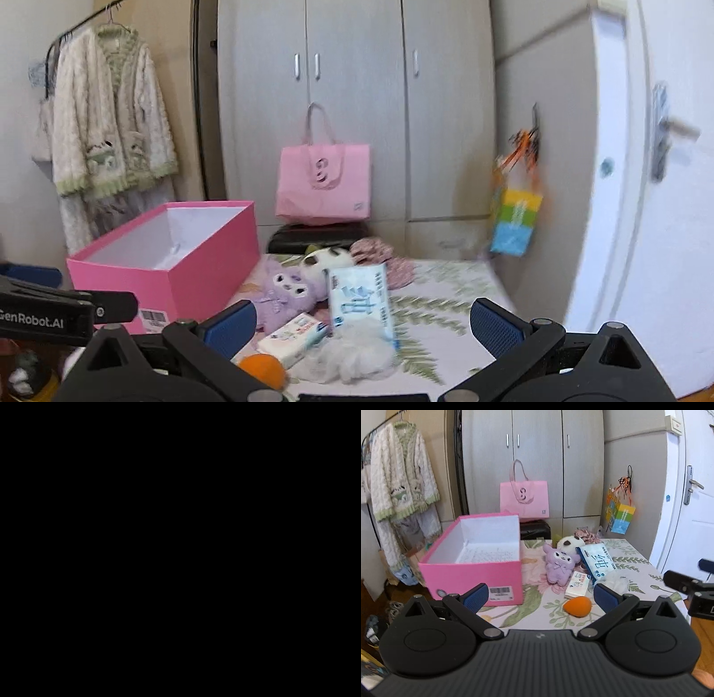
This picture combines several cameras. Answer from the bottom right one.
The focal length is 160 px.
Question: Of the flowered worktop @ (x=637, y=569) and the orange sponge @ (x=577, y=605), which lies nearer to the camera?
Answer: the orange sponge

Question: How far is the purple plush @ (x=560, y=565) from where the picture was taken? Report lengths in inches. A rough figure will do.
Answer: 15 in

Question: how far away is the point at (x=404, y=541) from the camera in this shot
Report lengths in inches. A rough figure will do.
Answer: 47 in

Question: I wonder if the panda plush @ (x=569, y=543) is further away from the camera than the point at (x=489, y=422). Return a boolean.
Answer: false

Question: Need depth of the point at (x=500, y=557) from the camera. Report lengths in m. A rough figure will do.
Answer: 0.48 m

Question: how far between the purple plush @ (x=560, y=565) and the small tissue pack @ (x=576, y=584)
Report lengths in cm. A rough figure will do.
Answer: 6 cm

